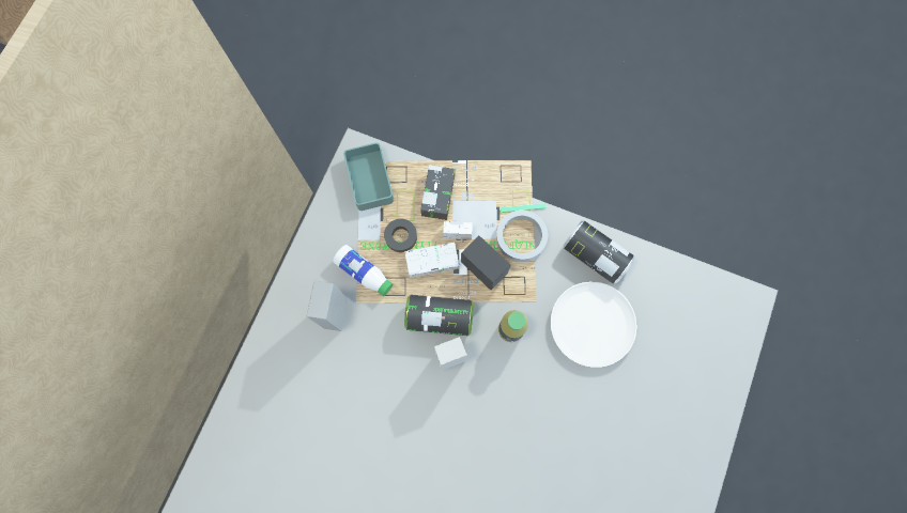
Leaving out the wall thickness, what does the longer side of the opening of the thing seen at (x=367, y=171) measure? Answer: 11.3 cm
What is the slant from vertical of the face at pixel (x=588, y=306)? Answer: 90°
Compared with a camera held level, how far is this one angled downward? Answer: 76°
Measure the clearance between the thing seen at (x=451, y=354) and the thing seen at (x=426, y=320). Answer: 1.4 cm
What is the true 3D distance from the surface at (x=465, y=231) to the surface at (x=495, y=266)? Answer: 9.9 cm
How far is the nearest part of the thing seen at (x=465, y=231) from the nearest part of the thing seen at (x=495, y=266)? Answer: 1.6 cm
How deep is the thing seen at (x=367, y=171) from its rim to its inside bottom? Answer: 3.4 cm
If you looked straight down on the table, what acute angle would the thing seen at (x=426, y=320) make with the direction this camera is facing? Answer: 84°
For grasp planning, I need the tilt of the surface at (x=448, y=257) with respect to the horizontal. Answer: 0°
